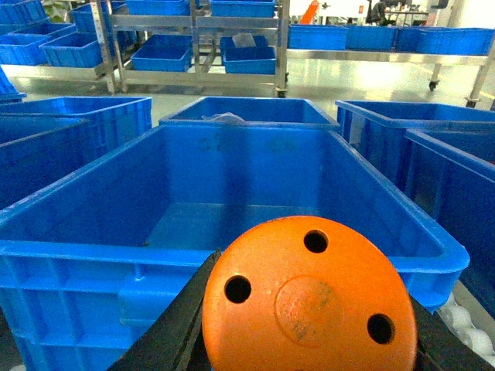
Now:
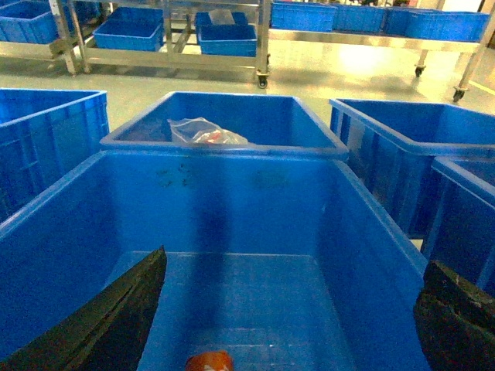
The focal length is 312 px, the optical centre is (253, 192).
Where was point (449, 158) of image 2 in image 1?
[418, 129]
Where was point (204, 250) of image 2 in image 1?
[232, 201]
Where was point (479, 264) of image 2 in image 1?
[434, 199]
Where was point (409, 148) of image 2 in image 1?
[388, 124]
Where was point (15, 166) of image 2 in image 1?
[94, 143]
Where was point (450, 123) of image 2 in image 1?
[442, 118]
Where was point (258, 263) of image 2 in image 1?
[272, 211]
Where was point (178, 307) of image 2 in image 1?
[213, 232]
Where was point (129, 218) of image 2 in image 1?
[177, 175]
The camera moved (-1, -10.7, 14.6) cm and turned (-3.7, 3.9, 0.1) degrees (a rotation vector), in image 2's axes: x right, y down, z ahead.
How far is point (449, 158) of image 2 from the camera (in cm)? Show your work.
Match in image 1: (418, 129)
Lens distortion: small
With the camera's turn undone = (418, 129) rotated by (3.7, -3.9, -0.1) degrees = (394, 110)
Shift in x = 394 - 449 = -55 px
Pixels from centre = 394 - 253 = 141 px
Depth = (focal length · move right - pixels from centre · move ahead) / shift = (312 · (-1) - 141 · 14.6) / (-55) = (-312 - 2058.6) / (-55) = -2370.6 / (-55) = 43.1 cm
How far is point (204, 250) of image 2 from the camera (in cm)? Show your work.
Match in image 1: (232, 201)
Lens distortion: small
With the camera's turn undone = (232, 201) rotated by (3.7, -3.9, -0.1) degrees = (211, 181)
Shift in y = 181 - 250 = -69 px
Pixels from centre = 181 - 192 = -11 px
Depth = (focal length · move down - pixels from centre · move ahead) / shift = (312 · (-10.7) - (-11) · 14.6) / (-69) = (-3338.4 - (-160.6)) / (-69) = -3177.8 / (-69) = 46.1 cm
